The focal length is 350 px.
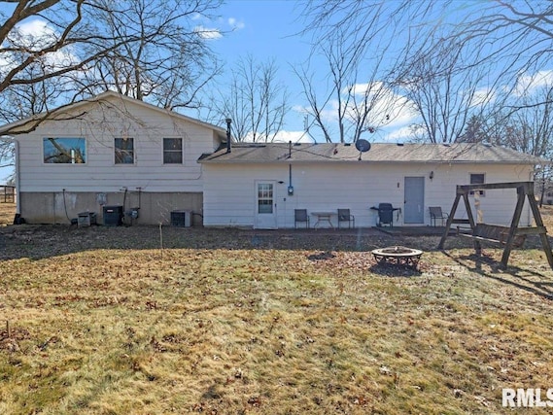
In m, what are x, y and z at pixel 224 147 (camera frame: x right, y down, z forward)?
(-2.44, -2.79, 16.05)

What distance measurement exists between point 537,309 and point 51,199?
16.1 meters

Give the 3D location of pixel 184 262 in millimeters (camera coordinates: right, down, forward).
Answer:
(-2058, 1232, 7697)

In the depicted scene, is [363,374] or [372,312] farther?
[372,312]

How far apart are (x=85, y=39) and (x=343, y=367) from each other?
29.8 ft

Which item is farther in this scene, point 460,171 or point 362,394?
point 460,171

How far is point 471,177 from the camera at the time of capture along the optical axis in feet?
46.9

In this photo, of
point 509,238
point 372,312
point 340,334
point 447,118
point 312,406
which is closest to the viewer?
point 312,406

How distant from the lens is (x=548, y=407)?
265cm

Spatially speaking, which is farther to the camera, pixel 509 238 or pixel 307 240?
pixel 307 240

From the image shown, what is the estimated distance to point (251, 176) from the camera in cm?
1369

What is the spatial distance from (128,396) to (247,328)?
1600 mm

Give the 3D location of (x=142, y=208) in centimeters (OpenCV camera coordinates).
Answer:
(-564, 4, 1449)

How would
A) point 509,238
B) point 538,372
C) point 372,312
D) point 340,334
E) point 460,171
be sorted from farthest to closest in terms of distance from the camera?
point 460,171, point 509,238, point 372,312, point 340,334, point 538,372

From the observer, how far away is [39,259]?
782 centimetres

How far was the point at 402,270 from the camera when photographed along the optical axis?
701cm

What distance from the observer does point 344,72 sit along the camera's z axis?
4.06 metres

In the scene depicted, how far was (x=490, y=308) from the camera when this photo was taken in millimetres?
4833

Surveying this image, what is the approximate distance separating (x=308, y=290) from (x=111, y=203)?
37.8ft

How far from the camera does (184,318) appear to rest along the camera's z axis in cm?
438

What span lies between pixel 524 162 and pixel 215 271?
504 inches

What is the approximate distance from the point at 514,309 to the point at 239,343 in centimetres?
380

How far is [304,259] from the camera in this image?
26.7 ft
